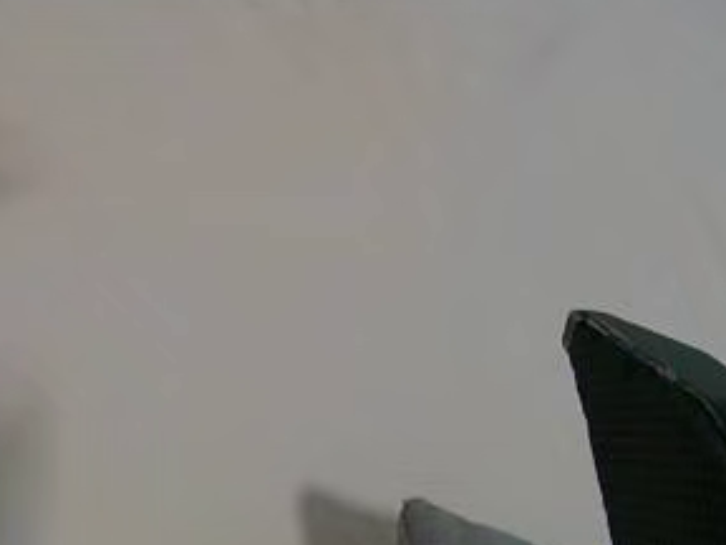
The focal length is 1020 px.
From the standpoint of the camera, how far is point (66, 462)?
30.8 cm

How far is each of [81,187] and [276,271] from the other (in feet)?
0.262

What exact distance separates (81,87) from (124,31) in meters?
0.041

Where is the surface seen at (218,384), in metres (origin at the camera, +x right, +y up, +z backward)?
(-0.050, -0.038, -0.349)

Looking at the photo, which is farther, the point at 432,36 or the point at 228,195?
the point at 432,36

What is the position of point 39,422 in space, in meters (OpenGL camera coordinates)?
(-0.101, -0.047, -0.308)

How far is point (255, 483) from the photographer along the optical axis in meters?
0.342

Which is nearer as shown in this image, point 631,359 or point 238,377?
point 631,359

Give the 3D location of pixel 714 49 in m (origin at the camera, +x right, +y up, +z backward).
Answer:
(0.249, 0.162, -0.776)

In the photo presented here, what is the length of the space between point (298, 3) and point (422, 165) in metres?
0.096

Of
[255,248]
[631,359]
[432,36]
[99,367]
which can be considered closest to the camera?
[631,359]

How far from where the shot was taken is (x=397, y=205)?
444mm

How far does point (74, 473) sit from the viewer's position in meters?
0.309

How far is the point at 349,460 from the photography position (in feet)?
1.201

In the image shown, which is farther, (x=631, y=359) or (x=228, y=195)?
(x=228, y=195)

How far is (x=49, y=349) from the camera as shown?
32.0 centimetres

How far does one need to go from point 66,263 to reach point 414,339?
0.143m

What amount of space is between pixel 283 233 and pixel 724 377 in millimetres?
308

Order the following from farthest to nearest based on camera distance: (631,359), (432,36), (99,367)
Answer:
(432,36) → (99,367) → (631,359)

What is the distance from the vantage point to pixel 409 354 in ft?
1.327

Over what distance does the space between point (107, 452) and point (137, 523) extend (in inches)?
0.93

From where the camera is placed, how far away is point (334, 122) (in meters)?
0.447

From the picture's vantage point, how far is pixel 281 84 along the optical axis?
44.1cm
